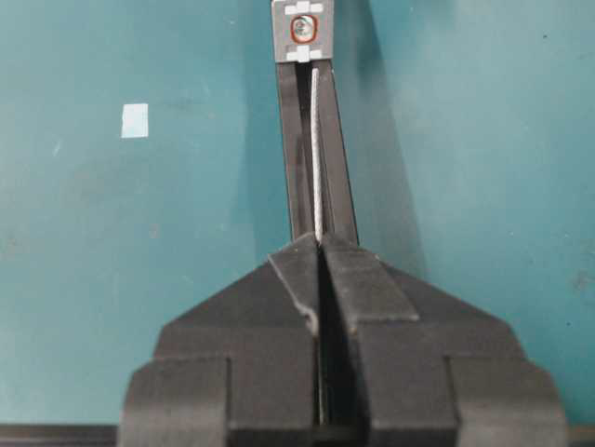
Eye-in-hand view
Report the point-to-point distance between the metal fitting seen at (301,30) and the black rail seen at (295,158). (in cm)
4.4 centimetres
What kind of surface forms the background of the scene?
The background is a flat, blue-green surface with scuffs and marks.
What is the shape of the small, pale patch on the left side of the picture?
The patch is roughly rectangular.
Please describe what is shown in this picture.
A dark gripper is positioned over a thin, pale cable that lies along a dark channel, with a silvery metal piece at the channel's far end.
